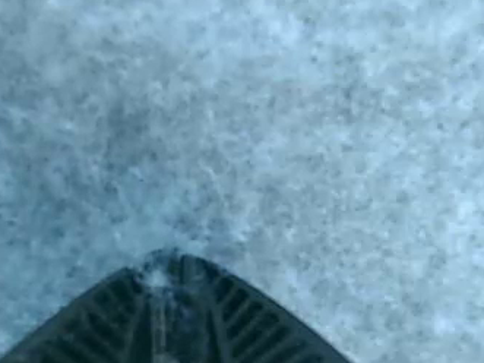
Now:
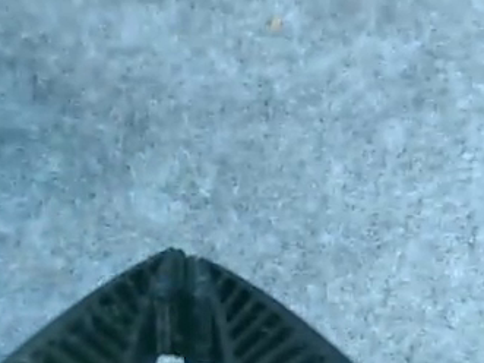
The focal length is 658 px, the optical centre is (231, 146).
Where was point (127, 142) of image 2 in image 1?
[113, 151]
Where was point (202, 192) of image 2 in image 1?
[233, 236]
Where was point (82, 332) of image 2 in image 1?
on the gripper
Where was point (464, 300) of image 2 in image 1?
out of view
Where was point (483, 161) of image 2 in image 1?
out of view
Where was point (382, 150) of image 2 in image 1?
out of view
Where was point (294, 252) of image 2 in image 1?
[380, 337]
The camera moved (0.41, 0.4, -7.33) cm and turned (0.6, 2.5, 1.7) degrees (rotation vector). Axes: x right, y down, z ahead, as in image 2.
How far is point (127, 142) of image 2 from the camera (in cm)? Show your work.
Match in image 1: (113, 151)
Lens distortion: small
Without the rotation = (113, 151) rotated by (-0.6, -2.5, -1.7) degrees = (83, 162)
Parallax in x = 83 - 127 = -44 px
Pixels from centre = 83 - 231 = -148 px
Depth = (focal length × move right - pixels from centre × move ahead) / parallax = (658 × 0.41 - (-148) × (-7.33)) / (-44) = (269.78 - 1084.84) / (-44) = -815.06 / (-44) = 18.5 cm
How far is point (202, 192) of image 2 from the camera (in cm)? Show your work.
Match in image 1: (233, 236)
Lens distortion: small
Without the rotation = (233, 236) rotated by (-0.6, -2.5, -1.7) degrees = (207, 243)
Parallax in y = 243 - 192 = 51 px
Pixels from centre = 243 - 146 = 97 px
Depth = (focal length × move down - pixels from centre × move ahead) / parallax = (658 × 0.4 - 97 × (-7.33)) / 51 = (263.2 - (-711.01)) / 51 = 974.21 / 51 = 19.1 cm
